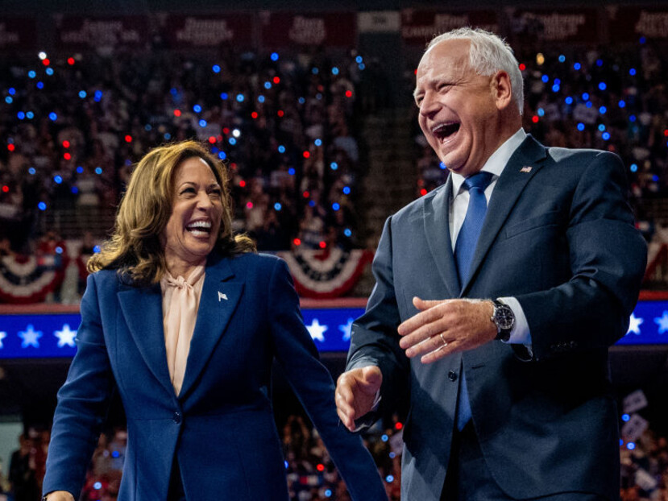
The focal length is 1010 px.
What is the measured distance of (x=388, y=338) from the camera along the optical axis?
7.55 feet

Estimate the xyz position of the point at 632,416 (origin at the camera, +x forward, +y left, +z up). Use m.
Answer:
(10.71, -3.14, -1.75)

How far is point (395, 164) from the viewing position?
15575mm

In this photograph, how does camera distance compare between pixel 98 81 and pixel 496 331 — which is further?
pixel 98 81

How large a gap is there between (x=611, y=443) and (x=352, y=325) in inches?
26.6

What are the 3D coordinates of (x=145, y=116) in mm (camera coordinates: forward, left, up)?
(14982, 2796, 1990)

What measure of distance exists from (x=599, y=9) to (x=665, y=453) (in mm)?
9486

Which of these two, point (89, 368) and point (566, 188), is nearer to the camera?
point (566, 188)

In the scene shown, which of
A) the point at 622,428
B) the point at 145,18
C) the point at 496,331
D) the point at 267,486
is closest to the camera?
the point at 496,331

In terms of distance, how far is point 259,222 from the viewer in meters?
12.5

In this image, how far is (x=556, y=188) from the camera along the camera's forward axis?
6.91 feet

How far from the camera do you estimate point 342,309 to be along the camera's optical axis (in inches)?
468

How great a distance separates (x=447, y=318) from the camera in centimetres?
177

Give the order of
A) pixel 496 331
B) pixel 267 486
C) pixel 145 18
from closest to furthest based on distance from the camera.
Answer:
pixel 496 331 < pixel 267 486 < pixel 145 18

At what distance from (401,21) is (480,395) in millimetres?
16887

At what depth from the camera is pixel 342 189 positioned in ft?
44.2

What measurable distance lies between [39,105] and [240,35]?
14.0 feet

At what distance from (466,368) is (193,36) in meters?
16.7

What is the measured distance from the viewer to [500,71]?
89.0 inches

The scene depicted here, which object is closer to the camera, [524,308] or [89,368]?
[524,308]

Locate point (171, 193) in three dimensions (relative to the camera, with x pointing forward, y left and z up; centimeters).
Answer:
(290, 47, 16)

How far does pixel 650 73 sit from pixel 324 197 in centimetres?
579

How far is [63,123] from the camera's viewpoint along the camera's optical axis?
14656 millimetres
